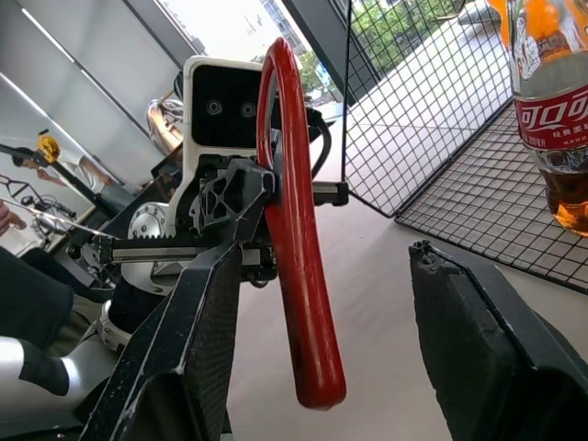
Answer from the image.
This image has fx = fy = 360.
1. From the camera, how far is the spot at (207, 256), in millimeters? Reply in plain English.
The spot at (207, 256) sits 92 millimeters from the camera.
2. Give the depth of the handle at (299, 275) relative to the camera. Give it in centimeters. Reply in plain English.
Measured from the camera, the handle at (299, 275) is 8.4 centimeters away.
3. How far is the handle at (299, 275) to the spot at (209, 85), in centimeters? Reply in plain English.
The distance of the handle at (299, 275) from the spot at (209, 85) is about 13.9 centimeters.
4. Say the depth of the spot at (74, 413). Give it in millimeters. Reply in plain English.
From the lens, the spot at (74, 413) is about 279 millimeters away.
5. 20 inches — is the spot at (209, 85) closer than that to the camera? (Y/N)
Y
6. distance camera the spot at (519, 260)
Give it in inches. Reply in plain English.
From the viewpoint of this photo, the spot at (519, 260) is 9.9 inches away.
